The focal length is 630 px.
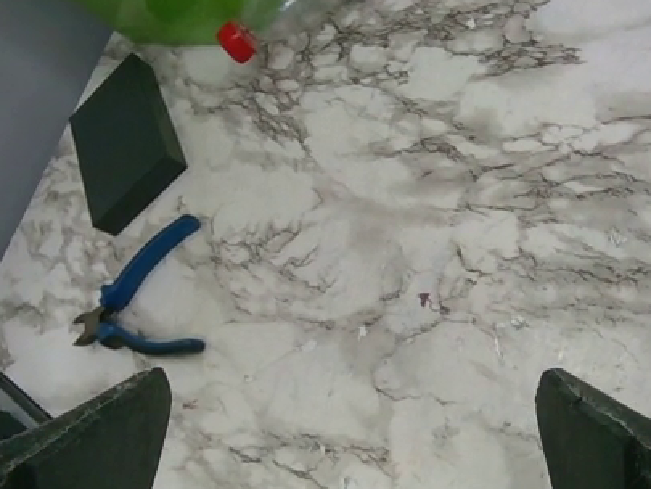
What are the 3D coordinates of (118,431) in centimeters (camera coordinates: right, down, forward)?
(-4.0, 3.6, 12.2)

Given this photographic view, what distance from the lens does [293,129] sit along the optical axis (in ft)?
1.658

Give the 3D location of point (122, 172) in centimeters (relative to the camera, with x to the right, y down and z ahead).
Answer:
(-17.8, -6.2, 57.8)

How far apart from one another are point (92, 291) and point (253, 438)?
0.250 m

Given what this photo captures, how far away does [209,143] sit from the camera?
0.563 metres

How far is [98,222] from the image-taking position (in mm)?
577

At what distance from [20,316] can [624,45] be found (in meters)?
0.587

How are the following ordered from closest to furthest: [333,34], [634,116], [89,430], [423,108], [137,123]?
1. [89,430]
2. [634,116]
3. [423,108]
4. [333,34]
5. [137,123]

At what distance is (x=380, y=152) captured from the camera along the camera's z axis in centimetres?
44.4

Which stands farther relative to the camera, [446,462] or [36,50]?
[36,50]

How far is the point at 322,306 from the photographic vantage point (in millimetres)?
424

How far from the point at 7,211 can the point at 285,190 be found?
16.85 inches

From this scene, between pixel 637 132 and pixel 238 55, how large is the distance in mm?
323

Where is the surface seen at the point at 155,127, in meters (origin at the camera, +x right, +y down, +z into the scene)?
(-0.148, -0.101, 0.575)

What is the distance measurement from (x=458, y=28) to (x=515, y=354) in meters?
0.237

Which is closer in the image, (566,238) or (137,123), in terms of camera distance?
(566,238)

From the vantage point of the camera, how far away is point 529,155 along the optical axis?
374mm

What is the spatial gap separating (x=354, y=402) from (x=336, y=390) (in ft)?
0.055

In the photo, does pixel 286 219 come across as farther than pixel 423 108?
Yes

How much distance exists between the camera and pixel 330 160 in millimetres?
469

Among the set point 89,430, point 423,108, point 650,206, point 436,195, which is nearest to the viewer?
point 89,430

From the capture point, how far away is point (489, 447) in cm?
32.2

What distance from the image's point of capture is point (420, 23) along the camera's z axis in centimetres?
46.7
